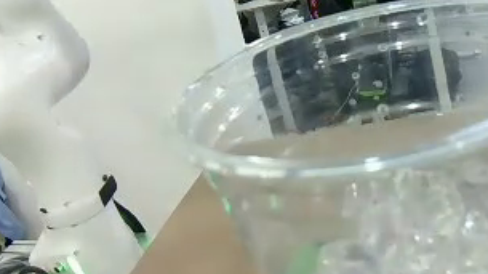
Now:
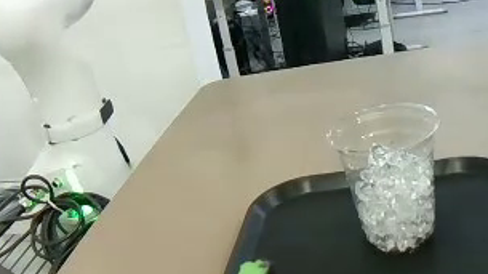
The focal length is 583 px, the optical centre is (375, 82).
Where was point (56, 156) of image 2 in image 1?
[56, 241]
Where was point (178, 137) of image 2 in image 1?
[180, 229]
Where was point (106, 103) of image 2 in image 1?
[107, 181]
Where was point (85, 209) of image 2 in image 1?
out of view
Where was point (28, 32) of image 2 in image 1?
[7, 118]
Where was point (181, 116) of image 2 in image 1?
[188, 197]
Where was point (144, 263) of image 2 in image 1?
out of view
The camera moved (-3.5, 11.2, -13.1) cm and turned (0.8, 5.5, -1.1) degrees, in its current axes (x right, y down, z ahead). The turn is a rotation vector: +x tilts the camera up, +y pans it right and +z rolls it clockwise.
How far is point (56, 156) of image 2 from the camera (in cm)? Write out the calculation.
Same point in image 1: (56, 241)
Lens distortion: too large to triangulate
Depth by eye: about 80.6 cm
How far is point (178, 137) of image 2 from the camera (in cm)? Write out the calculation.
Same point in image 1: (180, 229)
Lens distortion: too large to triangulate
Depth by eye: about 79.3 cm
